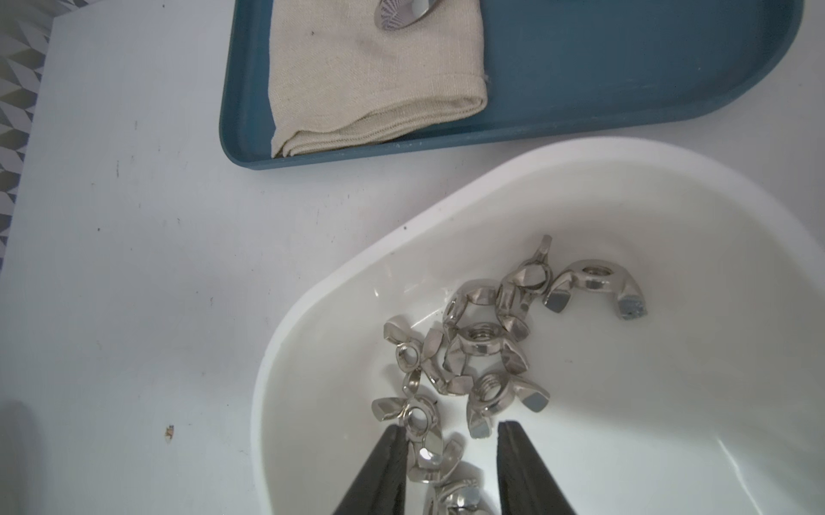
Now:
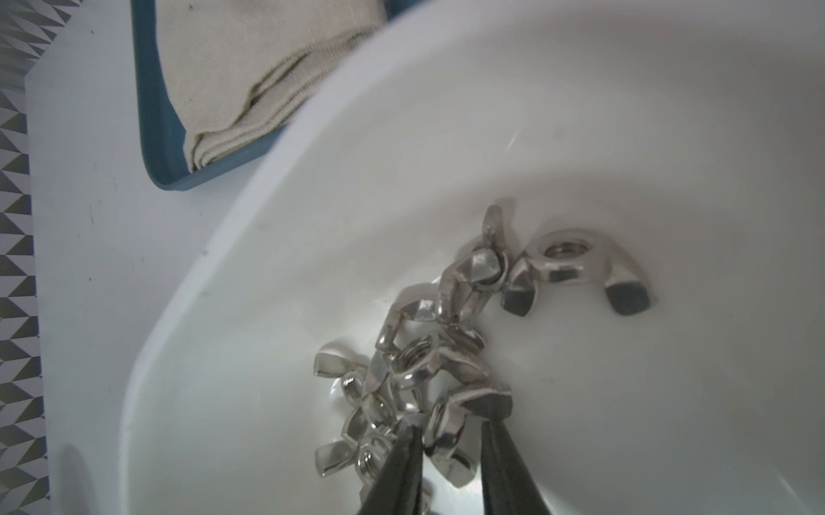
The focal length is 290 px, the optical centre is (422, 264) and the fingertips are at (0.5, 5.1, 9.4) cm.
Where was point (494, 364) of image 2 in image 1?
[531, 350]
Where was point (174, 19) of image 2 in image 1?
[294, 37]
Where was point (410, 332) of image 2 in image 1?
[467, 314]
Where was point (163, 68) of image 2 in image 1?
[272, 70]
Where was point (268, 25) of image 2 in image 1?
[388, 70]
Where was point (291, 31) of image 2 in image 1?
[414, 82]
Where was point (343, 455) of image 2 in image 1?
[394, 408]
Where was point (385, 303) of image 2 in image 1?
[448, 290]
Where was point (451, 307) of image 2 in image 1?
[510, 302]
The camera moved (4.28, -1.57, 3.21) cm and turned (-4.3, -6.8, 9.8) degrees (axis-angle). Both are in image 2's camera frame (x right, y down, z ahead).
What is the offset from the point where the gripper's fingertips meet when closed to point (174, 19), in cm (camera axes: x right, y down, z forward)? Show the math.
Same point in image 1: (294, 37)
Lens distortion: small
With the camera's turn undone = (294, 37) rotated by (4.3, 6.8, -9.8) degrees = (289, 36)
Disparity in x = 289 - 174 = 115 px
Pixels from centre = 289 - 422 = -133 px
Depth = (focal length * move right - pixels from centre * move ahead) / disparity = (290 * 4.28 - (-133) * 3.21) / 115 = (1241.2 - (-426.93)) / 115 = 1668.13 / 115 = 14.5 cm
Right of the camera: about -12.5 cm
Down from the camera: about -11.5 cm
From the fingertips = (right, down, depth) - fingertips = (-12.5, -11.5, 14.5) - (0.5, 5.1, 9.4) = (-13.0, -16.6, 5.1) cm
Is that point where the fingertips would close? no
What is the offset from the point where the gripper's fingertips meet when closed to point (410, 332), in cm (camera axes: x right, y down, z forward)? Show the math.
Same point in image 1: (467, 314)
Lens distortion: small
With the camera's turn undone = (467, 314) rotated by (4.3, 6.8, -9.8) degrees = (509, 281)
Disparity in x = 509 - 410 = 99 px
Pixels from centre = 509 - 422 = 87 px
Depth = (focal length * move right - pixels from centre * move ahead) / disparity = (290 * 4.28 - 87 * 3.21) / 99 = (1241.2 - 279.27) / 99 = 961.93 / 99 = 9.7 cm
Right of the camera: about -0.4 cm
Down from the camera: about 2.1 cm
From the fingertips = (right, down, depth) - fingertips = (-0.4, 2.1, 9.7) - (0.5, 5.1, 9.4) = (-0.9, -3.0, 0.3) cm
Is that point where the fingertips would close? no
